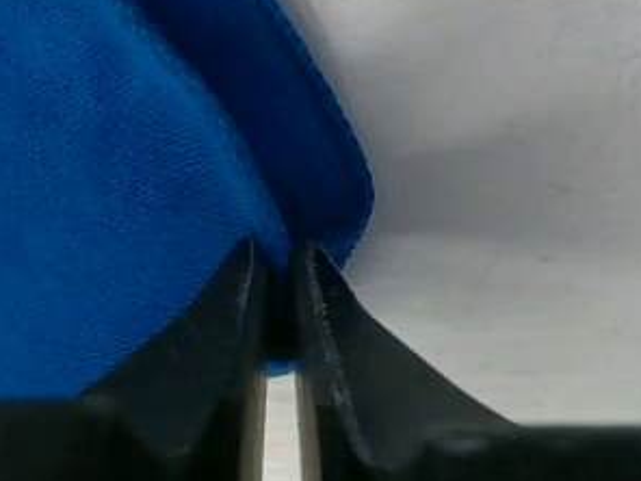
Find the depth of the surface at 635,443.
Around 3.5 cm.
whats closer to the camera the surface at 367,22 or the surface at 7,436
The surface at 7,436 is closer.
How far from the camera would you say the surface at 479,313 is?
Close to 16.3 cm.
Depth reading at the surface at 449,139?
The camera is 14.5 cm from the surface at 449,139.
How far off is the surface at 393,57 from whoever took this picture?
Looks like 13.9 cm.
